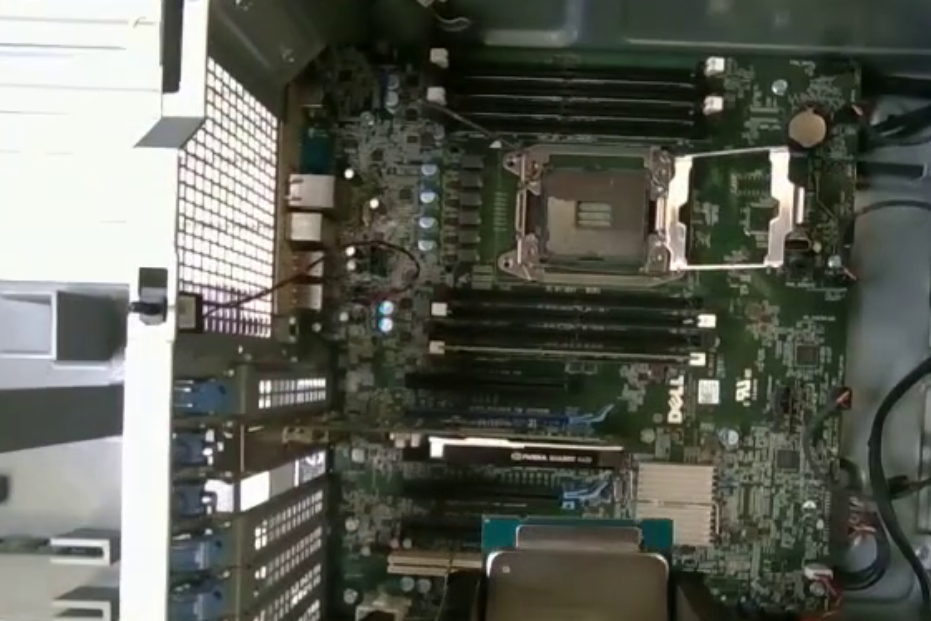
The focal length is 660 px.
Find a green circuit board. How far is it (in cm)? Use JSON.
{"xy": [460, 346], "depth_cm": 35.9}
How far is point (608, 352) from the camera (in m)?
0.365
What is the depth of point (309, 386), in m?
0.334
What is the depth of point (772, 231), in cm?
33.2
